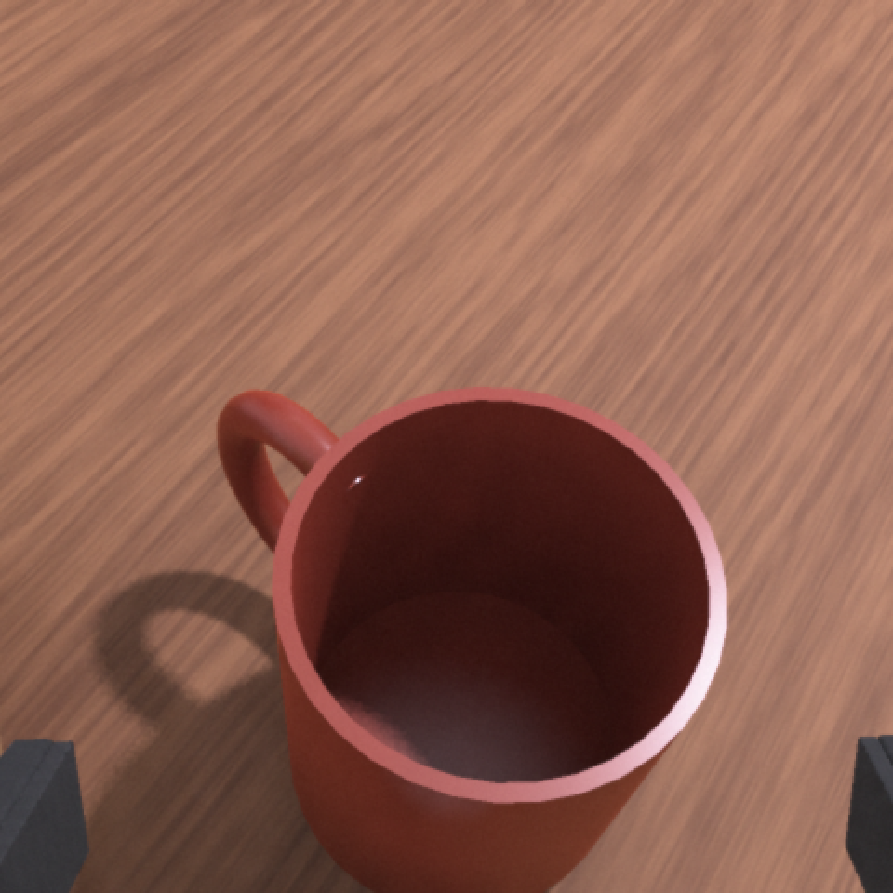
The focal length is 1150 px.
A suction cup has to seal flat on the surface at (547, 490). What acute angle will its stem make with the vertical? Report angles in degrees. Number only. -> 90
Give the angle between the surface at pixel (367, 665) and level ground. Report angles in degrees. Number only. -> 0
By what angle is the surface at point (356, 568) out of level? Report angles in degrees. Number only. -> 90
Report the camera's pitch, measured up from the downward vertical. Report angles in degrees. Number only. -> 33
